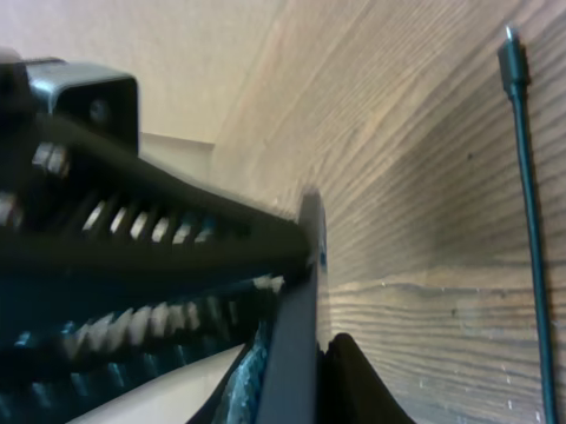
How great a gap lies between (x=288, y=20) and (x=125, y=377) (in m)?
0.47

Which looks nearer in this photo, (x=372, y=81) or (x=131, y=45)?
(x=372, y=81)

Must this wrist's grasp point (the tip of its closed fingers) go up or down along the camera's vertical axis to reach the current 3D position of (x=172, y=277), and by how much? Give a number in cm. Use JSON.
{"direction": "up", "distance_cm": 2.2}

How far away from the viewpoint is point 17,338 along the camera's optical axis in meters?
0.07

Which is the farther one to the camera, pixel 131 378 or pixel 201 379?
pixel 201 379

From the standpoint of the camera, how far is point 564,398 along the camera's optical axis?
138 millimetres

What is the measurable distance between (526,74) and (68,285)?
18.5cm

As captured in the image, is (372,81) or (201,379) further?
(201,379)

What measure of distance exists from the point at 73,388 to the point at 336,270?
0.25 m

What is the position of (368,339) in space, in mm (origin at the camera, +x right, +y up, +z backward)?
(60, -90, -265)

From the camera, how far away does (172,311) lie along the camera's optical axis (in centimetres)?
9.3

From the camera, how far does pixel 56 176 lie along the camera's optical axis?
91 millimetres

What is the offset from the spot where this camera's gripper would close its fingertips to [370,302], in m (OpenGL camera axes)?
(0.055, -0.029, -0.170)

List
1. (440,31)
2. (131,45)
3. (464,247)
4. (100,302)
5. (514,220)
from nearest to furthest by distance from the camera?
1. (100,302)
2. (514,220)
3. (464,247)
4. (440,31)
5. (131,45)

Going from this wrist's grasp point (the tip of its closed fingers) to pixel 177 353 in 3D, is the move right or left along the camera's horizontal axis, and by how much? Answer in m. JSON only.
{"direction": "left", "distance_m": 0.031}

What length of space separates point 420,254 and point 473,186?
0.175 feet

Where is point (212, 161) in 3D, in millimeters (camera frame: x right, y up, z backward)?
(-160, 116, -904)

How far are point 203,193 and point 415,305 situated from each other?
168 millimetres

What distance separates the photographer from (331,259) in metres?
0.32

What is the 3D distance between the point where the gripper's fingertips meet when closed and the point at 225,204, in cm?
4.3

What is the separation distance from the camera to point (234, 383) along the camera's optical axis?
68 millimetres

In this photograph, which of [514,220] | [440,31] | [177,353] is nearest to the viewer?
[177,353]

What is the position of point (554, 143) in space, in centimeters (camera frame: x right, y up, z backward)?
(11.1, 2.8, -14.7)

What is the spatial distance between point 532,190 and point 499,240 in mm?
28

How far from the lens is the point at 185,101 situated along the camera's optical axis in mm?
715

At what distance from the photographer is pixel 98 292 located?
67 millimetres

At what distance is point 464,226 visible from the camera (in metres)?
0.19
